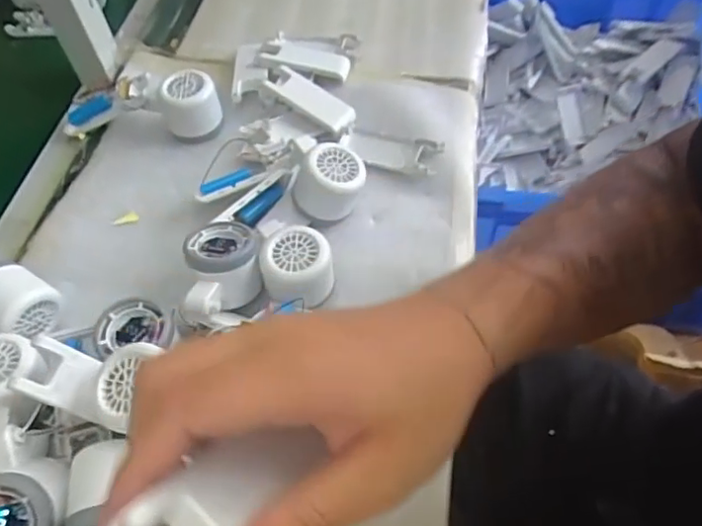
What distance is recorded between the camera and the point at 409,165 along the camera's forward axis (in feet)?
1.84

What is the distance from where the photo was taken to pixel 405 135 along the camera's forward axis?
0.57 metres

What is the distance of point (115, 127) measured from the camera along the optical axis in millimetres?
607

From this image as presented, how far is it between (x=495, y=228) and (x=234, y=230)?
0.31 metres

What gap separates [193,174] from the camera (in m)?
0.59

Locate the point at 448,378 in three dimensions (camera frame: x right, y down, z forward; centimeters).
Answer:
(3.8, 4.5, 22.6)

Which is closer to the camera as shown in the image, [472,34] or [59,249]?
[59,249]

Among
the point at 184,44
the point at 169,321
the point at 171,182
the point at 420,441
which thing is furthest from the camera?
the point at 184,44

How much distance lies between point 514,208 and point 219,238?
0.33 meters

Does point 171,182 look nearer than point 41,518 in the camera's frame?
No

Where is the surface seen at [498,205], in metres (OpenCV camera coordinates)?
(0.158, -0.062, 0.613)

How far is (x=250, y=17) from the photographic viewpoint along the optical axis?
3.178 feet

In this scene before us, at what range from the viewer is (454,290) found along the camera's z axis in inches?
10.51

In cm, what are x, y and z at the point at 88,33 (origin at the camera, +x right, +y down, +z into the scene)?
(-28.3, -24.8, 61.9)

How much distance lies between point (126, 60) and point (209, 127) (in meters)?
0.18

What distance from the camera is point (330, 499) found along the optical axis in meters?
0.20

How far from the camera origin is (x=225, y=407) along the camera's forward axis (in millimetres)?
193

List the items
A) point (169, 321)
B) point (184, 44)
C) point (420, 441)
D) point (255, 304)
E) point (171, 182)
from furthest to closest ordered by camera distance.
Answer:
point (184, 44) → point (171, 182) → point (255, 304) → point (169, 321) → point (420, 441)

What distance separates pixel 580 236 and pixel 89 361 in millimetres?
329

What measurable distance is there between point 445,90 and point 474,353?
1.477 feet

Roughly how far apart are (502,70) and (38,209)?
0.70 m

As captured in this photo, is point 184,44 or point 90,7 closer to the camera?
point 90,7

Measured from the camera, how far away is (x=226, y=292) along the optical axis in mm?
458
